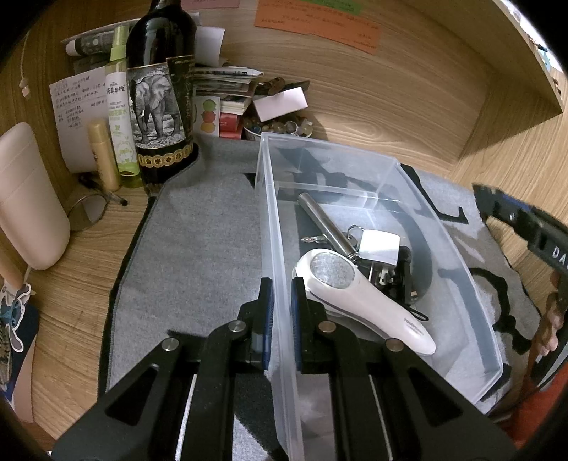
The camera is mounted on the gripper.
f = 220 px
[request] Along the viewing direction, how far away is point (296,189)? (Unit: centimetres)
[reply] 24.7
[request] How far into the scene is point (256,139), counting from the camera? (Unit: centimetres)
[reply] 28.6
[request] Along the viewing direction, how far away is point (169,243)? (Unit: centimetres)
[reply] 18.6
[request] Which of point (354,177) and point (159,64) is the camera farther from?
[reply] point (354,177)
